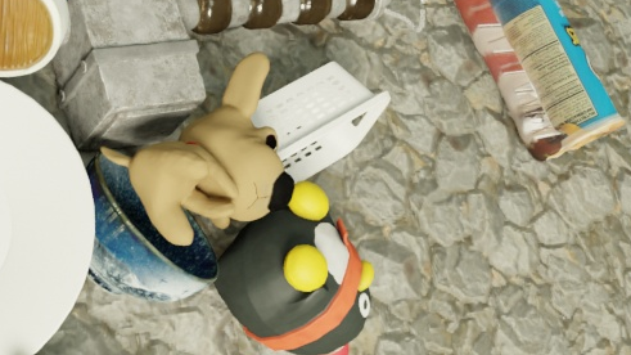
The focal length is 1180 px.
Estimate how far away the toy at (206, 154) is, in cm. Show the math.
Opposite edges: (107, 158), (267, 56)
Physical size ≈ 12.4 cm
Apparent size = √((267 - 107)² + (158 - 56)²) = 190 px
Distance = focal length · physical size / apparent size = 1180 · 12.4 / 190 = 77.0 cm
